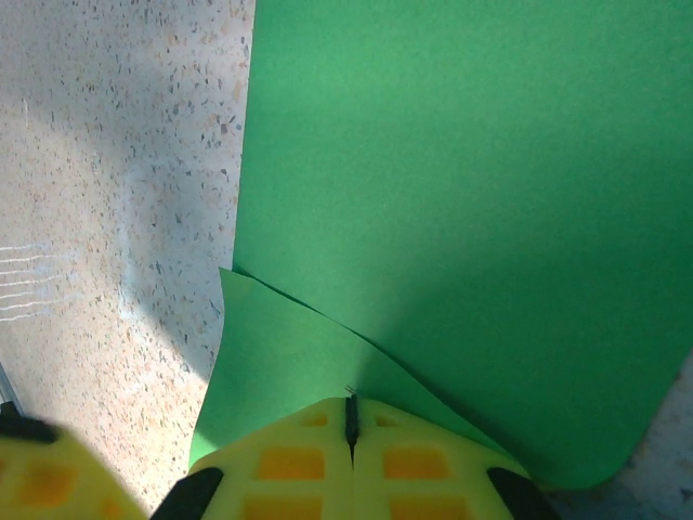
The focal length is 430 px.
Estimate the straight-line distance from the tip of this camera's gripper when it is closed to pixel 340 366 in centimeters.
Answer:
1.2

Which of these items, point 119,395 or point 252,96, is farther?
point 119,395

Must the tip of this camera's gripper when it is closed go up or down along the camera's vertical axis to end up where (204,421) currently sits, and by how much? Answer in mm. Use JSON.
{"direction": "down", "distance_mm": 20}

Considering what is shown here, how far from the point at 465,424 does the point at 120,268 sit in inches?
6.55

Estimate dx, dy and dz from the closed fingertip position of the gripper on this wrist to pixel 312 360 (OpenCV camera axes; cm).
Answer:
(-1.0, -1.1, 1.0)

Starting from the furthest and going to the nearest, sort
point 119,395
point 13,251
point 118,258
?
point 13,251, point 119,395, point 118,258

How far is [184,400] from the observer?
159 mm

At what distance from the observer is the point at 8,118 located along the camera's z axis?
29.9 cm

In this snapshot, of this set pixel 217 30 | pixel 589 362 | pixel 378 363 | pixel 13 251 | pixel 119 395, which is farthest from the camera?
pixel 13 251

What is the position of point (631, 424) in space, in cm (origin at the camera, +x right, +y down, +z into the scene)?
(4.0, 2.3, 5.9)

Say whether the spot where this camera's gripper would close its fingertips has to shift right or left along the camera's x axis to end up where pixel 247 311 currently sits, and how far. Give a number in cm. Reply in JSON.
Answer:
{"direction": "left", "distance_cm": 3.0}

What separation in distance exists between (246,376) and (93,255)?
0.14m

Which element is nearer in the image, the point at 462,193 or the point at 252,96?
the point at 462,193

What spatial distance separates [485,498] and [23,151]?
1.128ft

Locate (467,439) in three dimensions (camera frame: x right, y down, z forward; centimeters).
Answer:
(2.0, 3.0, 7.3)

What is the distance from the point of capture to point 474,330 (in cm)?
7.4

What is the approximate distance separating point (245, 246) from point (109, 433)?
18.2cm

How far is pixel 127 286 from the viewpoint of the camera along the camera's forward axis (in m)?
0.18

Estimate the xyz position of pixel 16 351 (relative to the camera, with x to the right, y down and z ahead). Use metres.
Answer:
(-0.320, 0.084, 0.405)

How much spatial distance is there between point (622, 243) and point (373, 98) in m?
0.05

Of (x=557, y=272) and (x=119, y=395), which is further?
(x=119, y=395)

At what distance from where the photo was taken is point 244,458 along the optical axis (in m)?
0.07

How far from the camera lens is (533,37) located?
6.1 cm

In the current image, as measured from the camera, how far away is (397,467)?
0.07 metres

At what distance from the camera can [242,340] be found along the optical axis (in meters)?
0.12

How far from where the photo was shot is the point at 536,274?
0.214ft

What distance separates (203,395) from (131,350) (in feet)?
0.21
